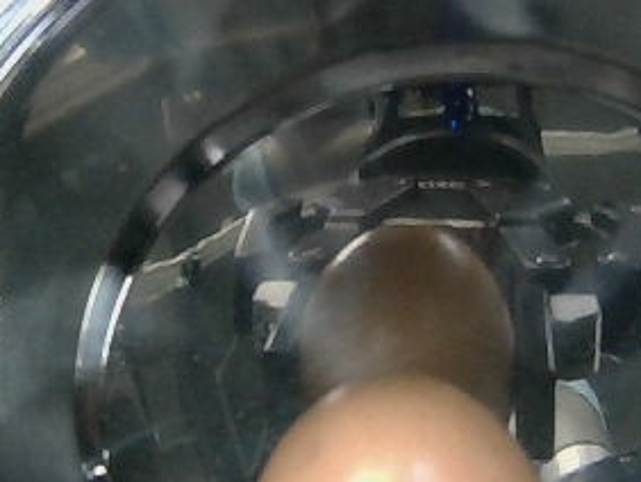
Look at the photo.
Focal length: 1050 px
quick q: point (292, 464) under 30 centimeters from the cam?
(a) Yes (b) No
(a) Yes
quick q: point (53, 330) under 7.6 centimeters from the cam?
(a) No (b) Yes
(a) No
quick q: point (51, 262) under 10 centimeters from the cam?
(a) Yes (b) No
(b) No
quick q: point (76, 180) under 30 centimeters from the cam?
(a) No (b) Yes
(b) Yes
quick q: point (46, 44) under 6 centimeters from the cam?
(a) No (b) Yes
(a) No
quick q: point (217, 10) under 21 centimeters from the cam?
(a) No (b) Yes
(b) Yes
